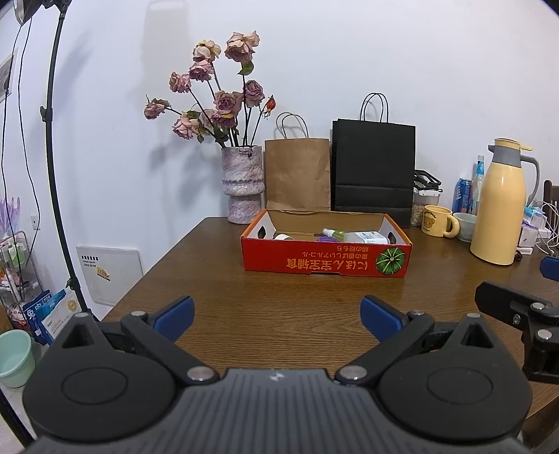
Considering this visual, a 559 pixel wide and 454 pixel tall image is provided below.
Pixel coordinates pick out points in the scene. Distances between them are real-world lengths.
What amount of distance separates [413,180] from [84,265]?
4.876 ft

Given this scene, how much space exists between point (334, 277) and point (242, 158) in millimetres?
442

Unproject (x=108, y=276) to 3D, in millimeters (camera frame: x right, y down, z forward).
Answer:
(-824, 209, 1063)

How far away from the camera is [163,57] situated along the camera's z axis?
0.739 meters

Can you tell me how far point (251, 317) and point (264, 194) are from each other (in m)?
0.577

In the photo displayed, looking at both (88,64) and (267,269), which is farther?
(88,64)

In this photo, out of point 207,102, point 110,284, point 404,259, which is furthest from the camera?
point 110,284

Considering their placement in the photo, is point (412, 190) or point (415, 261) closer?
point (415, 261)

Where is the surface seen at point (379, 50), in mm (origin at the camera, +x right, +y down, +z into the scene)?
(349, -628, 687)

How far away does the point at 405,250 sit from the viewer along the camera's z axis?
451 mm

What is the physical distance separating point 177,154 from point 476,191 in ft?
3.698

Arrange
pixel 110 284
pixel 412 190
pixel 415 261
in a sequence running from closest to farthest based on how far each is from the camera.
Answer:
pixel 415 261 < pixel 412 190 < pixel 110 284

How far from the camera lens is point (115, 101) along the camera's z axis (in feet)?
2.630

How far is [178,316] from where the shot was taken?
12.0 centimetres

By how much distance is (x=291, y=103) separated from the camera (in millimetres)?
784

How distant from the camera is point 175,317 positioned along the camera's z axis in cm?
11.6

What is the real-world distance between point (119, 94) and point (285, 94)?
0.665m

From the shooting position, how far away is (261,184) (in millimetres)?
799

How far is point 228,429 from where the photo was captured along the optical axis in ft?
0.134

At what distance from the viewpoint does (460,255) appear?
1.821ft

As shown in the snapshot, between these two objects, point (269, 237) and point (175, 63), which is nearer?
point (269, 237)

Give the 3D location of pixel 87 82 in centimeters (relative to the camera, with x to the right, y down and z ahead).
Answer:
(-83.1, -66.0, 76.7)

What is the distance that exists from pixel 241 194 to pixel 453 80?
896 millimetres
